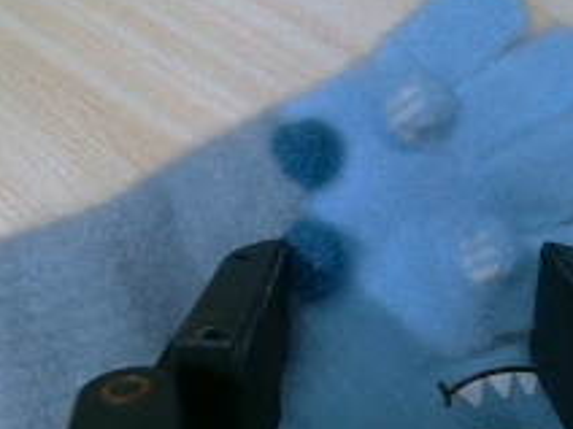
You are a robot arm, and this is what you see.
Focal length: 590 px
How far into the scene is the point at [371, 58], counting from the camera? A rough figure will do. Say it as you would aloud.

twelve centimetres

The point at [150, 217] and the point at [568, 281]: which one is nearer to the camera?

the point at [568, 281]

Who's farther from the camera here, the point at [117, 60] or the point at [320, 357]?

the point at [117, 60]

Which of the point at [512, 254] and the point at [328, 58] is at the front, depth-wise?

the point at [512, 254]

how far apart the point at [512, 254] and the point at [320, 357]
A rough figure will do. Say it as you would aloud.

four centimetres

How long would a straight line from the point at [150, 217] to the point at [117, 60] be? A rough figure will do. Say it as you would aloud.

four centimetres

